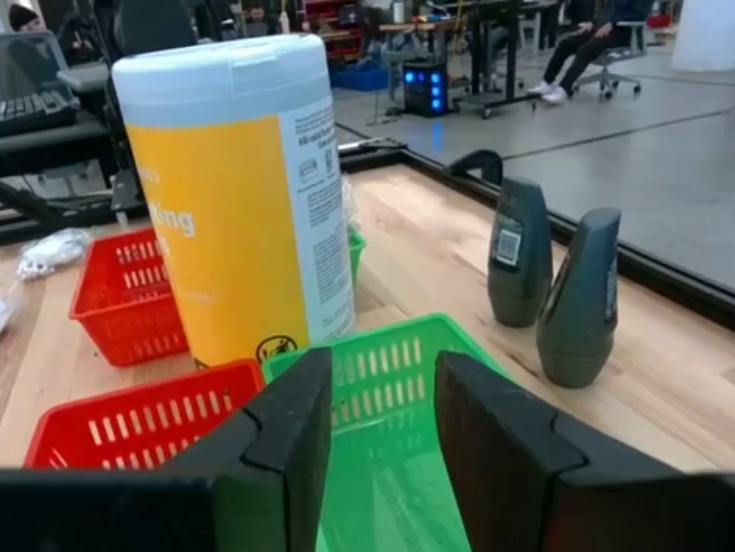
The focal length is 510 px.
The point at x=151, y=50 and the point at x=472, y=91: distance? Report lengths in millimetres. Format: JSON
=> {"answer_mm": 5199}
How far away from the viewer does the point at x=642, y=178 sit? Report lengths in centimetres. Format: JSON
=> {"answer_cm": 321.4}
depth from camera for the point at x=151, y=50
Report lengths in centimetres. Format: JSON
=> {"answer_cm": 41.1}
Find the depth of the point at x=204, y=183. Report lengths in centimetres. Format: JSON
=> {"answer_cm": 23.0}
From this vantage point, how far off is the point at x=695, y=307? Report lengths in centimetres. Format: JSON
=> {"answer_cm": 38.5}
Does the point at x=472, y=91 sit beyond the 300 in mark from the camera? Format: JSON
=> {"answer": false}
